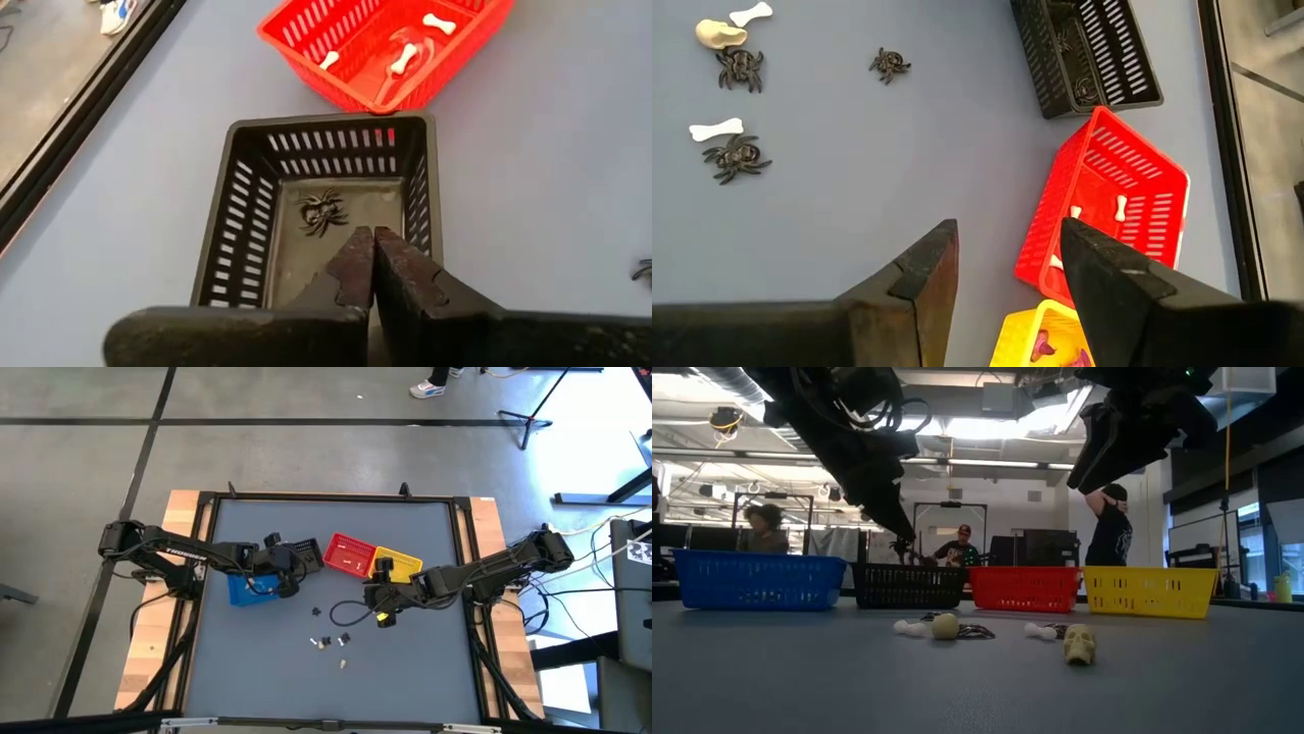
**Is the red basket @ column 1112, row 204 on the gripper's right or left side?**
It's right for the red basket @ column 1112, row 204.

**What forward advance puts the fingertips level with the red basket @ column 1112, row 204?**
About 7.6 inches along the axis.

